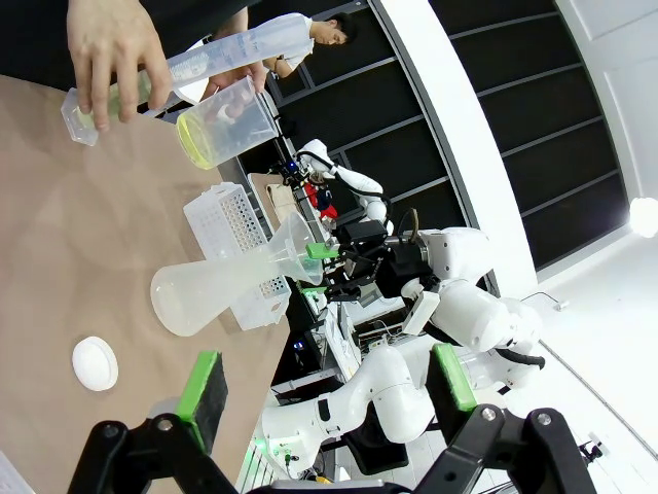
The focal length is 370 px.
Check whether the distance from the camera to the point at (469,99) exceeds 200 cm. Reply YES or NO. YES
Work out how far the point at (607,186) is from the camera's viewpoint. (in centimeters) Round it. 372 cm
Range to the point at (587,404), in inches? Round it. 85 in
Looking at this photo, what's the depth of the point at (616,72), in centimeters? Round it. 277 cm
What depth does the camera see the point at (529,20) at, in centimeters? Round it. 327 cm
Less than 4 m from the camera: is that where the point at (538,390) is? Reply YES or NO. YES
